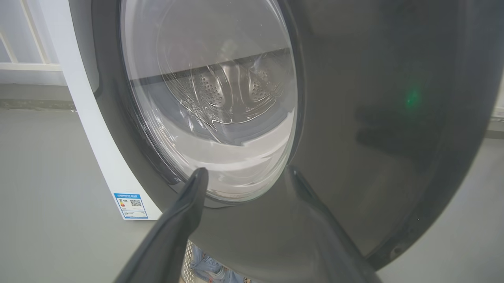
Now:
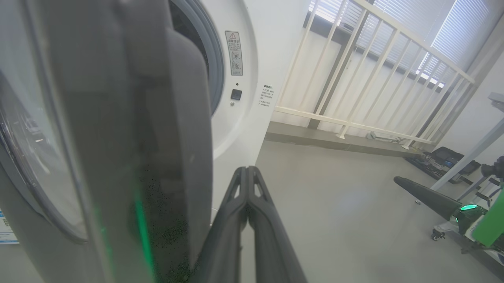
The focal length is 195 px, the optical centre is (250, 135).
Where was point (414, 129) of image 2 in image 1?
out of view
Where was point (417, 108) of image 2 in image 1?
out of view
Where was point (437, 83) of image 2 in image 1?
out of view
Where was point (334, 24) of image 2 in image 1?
out of view
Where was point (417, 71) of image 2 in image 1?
out of view
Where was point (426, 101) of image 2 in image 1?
out of view
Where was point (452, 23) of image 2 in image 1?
out of view
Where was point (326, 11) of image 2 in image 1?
out of view
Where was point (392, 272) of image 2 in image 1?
out of view
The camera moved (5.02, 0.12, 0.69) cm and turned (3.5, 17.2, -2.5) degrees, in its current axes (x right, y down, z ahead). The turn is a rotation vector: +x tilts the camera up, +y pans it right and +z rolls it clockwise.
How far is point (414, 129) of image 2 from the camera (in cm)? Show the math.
Match in image 1: out of view, so can't triangulate
Depth by eye ≈ 170.6 cm
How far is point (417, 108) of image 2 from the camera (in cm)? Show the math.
Match in image 1: out of view, so can't triangulate
Depth by eye ≈ 159.5 cm
